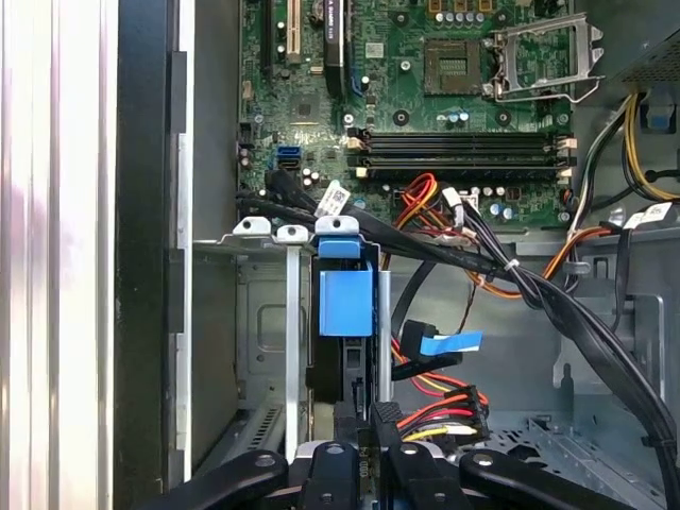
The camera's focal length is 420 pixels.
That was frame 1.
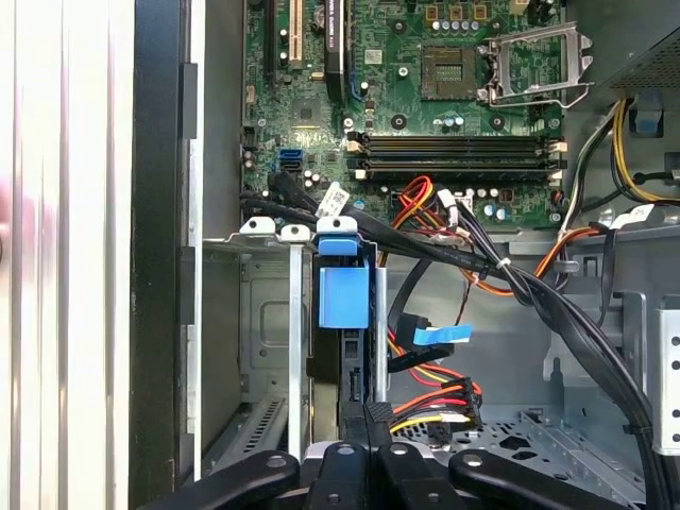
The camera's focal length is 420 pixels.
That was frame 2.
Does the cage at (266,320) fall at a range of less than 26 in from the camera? Yes.
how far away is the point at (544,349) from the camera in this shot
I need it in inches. Around 13.1 in.
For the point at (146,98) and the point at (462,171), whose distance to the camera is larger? The point at (462,171).
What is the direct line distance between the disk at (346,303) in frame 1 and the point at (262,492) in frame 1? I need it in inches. Around 3.3 in.
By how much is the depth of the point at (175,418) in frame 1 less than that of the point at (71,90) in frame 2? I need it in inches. 7.4 in.
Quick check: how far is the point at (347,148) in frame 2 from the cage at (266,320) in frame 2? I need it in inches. Around 5.8 in.
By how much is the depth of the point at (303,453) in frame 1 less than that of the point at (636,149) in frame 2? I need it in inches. 8.2 in.
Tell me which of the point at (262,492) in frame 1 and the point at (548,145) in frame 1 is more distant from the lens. The point at (548,145) in frame 1.
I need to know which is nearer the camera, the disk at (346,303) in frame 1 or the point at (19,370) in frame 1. The disk at (346,303) in frame 1.
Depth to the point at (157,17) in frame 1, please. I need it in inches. Around 6.1 in.
